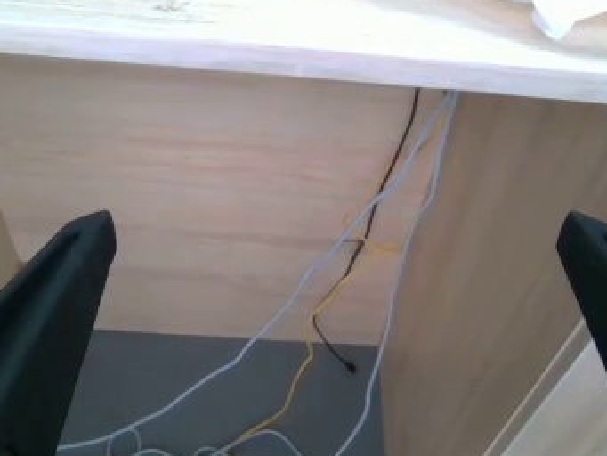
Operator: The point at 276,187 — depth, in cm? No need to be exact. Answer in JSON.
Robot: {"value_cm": 102}
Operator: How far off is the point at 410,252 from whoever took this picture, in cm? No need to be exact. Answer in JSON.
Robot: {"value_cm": 108}
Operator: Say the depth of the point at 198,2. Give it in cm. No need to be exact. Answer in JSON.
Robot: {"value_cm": 34}
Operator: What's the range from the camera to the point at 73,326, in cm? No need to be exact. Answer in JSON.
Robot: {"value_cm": 11}
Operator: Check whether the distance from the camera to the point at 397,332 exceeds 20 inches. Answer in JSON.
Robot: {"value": true}
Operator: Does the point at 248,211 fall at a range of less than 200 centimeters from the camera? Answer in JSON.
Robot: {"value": true}
